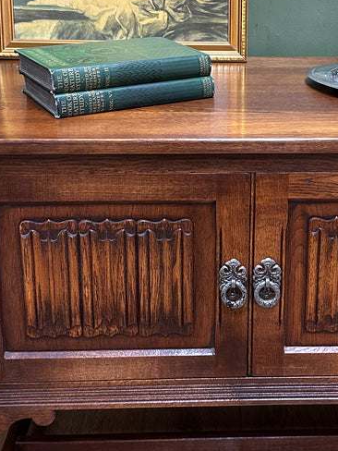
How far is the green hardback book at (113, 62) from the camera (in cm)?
145.0
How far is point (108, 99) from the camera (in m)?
1.435
